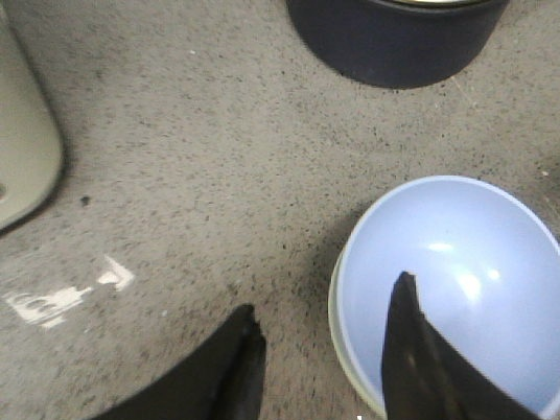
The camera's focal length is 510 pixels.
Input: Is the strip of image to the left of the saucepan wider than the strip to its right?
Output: yes
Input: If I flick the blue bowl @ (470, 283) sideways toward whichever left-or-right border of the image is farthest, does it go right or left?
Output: left
